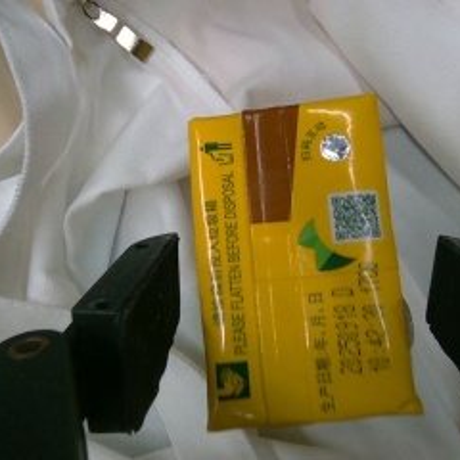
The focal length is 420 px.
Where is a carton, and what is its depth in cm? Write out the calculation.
Location: (303, 259)
Edge pixels: (286, 105), (315, 422)
Apparent size = sqrt((315 - 286)^2 + (422 - 105)^2) = 318 px
Real size ≈ 6.2 cm
Depth = focal length * real size / apparent size = 420 * 6.2 / 318 = 8.2 cm
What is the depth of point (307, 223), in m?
0.082
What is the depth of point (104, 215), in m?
0.171
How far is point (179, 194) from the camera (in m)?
0.173
